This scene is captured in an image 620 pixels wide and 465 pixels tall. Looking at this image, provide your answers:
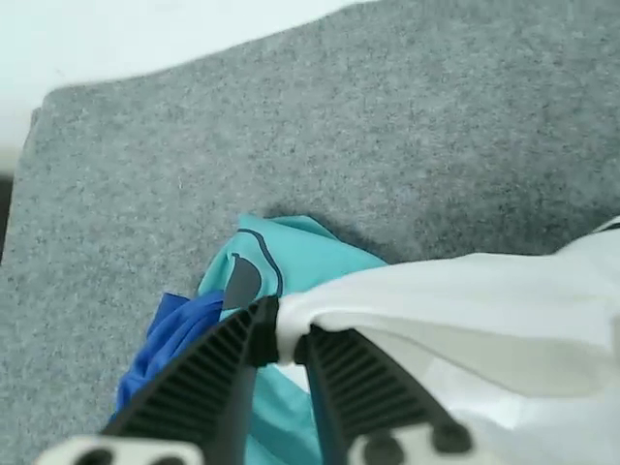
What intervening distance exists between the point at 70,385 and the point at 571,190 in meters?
0.411

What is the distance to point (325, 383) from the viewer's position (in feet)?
0.318

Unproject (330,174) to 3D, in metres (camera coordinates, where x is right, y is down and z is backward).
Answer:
(0.017, -0.046, -0.344)

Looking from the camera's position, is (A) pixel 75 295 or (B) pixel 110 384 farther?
(A) pixel 75 295

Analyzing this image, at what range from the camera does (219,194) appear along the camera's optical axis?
1.238 ft

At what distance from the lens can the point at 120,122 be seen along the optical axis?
448 mm

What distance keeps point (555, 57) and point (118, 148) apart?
0.388m

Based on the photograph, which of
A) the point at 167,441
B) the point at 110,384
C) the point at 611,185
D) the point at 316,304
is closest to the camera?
the point at 167,441

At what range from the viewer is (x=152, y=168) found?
413mm

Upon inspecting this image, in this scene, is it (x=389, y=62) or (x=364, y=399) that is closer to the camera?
(x=364, y=399)

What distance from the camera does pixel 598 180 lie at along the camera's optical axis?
0.277m

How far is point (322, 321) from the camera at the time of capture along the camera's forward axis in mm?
121

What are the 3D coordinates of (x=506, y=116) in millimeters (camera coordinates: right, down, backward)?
(139, -82, -310)

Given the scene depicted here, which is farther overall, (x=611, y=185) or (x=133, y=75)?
(x=133, y=75)

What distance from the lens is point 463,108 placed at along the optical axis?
0.323m

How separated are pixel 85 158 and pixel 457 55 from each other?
1.202 ft

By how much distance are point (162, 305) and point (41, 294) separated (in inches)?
7.24

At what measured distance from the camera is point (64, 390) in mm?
371

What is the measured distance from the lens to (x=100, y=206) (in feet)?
1.386

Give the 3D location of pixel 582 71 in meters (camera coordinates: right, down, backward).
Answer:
(0.188, -0.111, -0.300)

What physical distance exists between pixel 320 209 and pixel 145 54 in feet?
0.854

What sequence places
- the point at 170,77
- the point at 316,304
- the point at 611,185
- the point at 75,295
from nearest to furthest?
1. the point at 316,304
2. the point at 611,185
3. the point at 75,295
4. the point at 170,77

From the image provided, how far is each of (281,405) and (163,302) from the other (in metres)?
0.119
